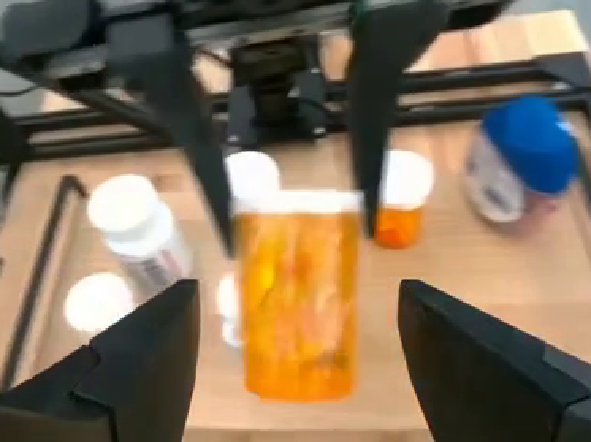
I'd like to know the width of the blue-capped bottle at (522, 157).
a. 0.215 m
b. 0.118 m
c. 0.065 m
c.
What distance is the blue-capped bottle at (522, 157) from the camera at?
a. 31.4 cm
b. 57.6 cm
a.
